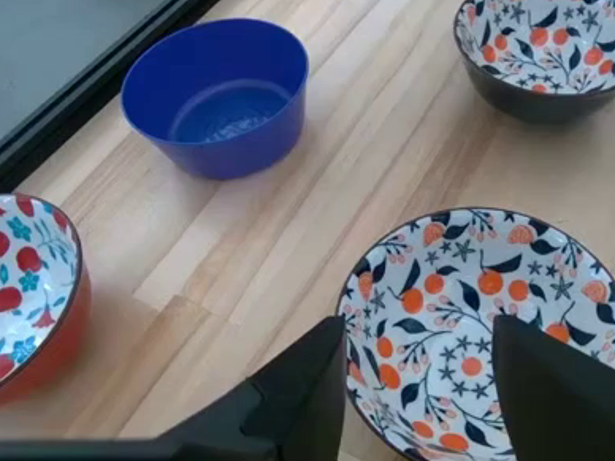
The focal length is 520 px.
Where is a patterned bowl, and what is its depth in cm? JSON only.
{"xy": [553, 32], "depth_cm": 35.5}
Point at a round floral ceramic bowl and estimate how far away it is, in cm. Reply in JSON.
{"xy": [473, 263], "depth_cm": 25.4}
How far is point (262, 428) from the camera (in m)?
0.061
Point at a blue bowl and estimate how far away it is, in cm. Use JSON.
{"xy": [216, 83], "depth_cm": 37.3}
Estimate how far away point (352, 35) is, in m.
0.407
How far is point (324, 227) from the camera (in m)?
0.309
